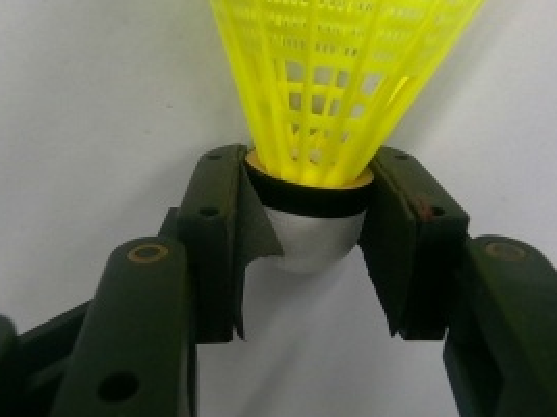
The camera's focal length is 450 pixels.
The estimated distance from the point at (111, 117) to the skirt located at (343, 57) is 5.6 cm.
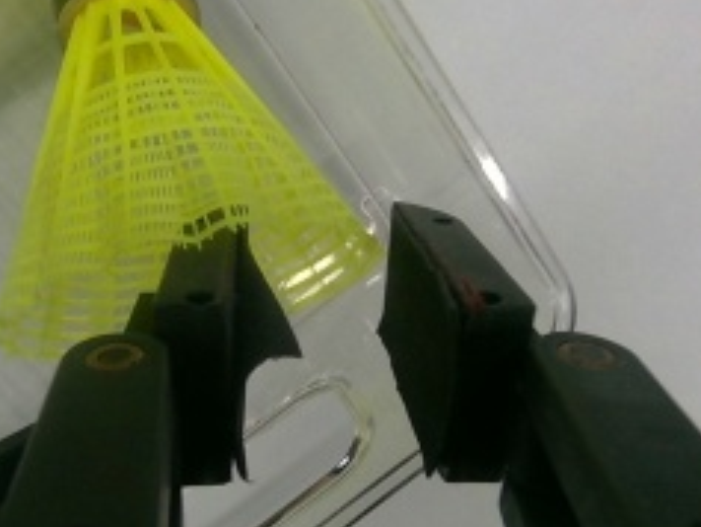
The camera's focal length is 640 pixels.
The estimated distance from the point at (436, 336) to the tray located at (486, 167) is 9.1 cm.
